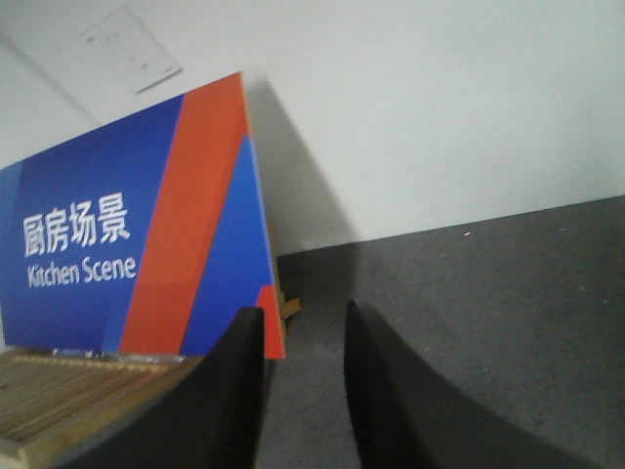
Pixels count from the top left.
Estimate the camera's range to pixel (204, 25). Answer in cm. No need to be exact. 56 centimetres
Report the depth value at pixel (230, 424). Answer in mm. 70 millimetres
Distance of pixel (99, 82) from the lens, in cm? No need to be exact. 68 centimetres
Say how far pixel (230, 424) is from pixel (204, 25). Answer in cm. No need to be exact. 56 centimetres
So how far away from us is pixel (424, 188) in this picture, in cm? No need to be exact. 61 centimetres
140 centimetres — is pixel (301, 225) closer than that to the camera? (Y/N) Y
